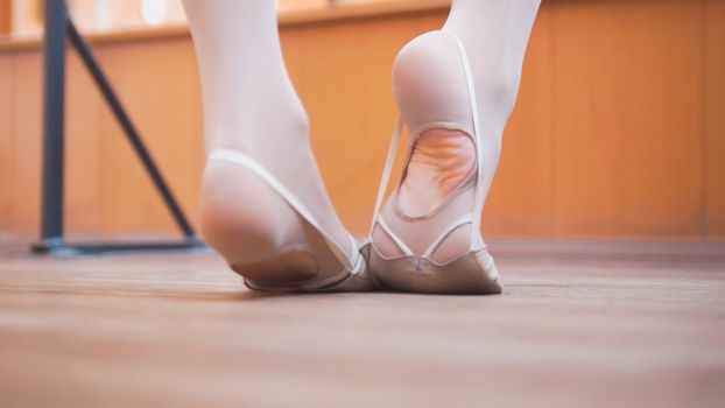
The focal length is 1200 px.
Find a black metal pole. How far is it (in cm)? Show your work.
Position in the image: (128, 126)
Edge pixels: (68, 21), (191, 236)
Span in the image = √((191 - 68)² + (236 - 21)²) = 248 px
Actual span ≈ 33.0 cm
Depth = focal length · actual span / span in the image = 1200 · 33.0 / 248 = 159.7 cm
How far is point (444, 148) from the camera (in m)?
0.78
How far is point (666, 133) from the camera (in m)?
1.98
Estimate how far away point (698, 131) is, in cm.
195.4
